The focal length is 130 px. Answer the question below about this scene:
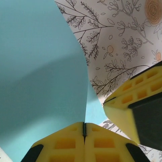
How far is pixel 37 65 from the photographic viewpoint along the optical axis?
11.6cm

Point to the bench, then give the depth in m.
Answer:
(131, 37), 0.167 m

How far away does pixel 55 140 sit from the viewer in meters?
0.068

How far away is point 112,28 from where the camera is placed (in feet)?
0.496

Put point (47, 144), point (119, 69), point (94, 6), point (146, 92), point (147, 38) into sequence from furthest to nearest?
point (147, 38)
point (119, 69)
point (94, 6)
point (146, 92)
point (47, 144)

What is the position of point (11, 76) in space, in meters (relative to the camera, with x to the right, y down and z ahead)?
(-0.057, -0.004, 0.108)

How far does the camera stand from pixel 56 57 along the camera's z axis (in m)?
0.124

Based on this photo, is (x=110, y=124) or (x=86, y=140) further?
(x=110, y=124)

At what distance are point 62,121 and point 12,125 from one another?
46 millimetres

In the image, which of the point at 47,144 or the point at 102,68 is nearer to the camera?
the point at 47,144

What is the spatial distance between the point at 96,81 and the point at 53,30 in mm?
69

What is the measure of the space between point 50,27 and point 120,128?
0.109m

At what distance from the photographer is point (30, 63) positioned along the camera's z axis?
0.371ft

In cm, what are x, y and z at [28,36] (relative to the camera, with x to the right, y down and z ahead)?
(-4.4, -3.7, 11.0)

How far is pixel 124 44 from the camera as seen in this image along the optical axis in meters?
0.162

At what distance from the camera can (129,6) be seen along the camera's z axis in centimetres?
16.0

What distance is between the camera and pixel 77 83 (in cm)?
13.7

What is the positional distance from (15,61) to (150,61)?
17.4 cm
